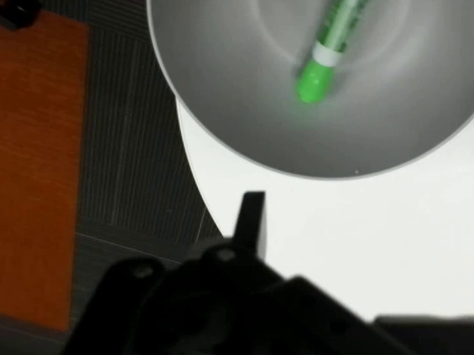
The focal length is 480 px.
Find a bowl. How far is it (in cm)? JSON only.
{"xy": [437, 77], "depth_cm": 27.3}
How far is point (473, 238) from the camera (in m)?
0.380
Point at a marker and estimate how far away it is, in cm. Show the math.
Position in the image: (351, 3)
Edges: (331, 1), (362, 15)
Size in the image = sqrt((362 - 331)^2 + (15 - 1)^2) = 34 px
True size ≈ 1.9 cm
Distance = focal length * true size / size in the image = 480 * 1.9 / 34 = 26.8 cm
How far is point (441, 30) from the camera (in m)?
0.273
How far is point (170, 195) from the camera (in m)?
1.341
